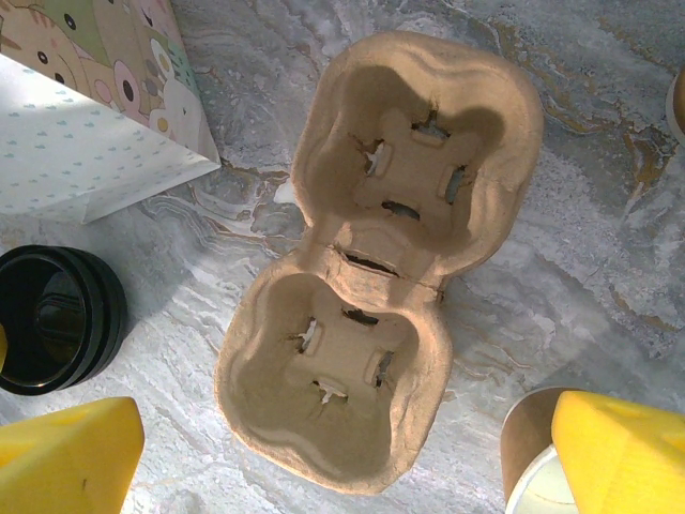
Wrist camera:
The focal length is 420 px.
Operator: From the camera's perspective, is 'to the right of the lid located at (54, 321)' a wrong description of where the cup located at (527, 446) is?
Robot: no
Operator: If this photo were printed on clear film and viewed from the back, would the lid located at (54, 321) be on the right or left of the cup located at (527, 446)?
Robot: right
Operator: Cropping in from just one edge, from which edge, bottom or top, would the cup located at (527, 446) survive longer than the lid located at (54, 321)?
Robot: top
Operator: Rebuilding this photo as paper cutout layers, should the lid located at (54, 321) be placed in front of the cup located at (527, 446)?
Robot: no
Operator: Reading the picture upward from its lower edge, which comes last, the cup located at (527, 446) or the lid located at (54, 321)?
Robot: the lid
